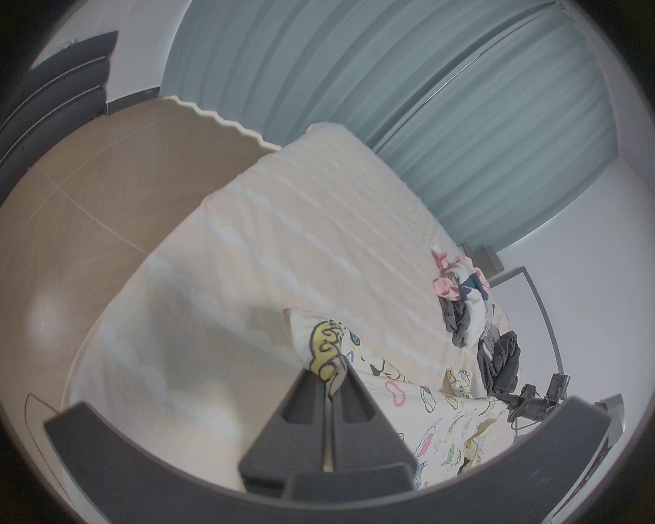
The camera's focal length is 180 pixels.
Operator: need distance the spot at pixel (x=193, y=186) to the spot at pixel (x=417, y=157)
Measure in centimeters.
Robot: It's about 130.6cm.
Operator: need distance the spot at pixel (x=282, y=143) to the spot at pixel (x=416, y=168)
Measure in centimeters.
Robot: It's about 95.5cm.
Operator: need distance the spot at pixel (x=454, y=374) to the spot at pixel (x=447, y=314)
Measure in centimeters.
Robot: It's about 16.8cm.
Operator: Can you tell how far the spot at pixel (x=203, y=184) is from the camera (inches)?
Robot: It's 26.4in away.
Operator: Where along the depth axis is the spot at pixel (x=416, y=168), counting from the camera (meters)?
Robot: Maybe 1.070m.
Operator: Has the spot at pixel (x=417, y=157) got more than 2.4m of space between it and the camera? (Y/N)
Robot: N
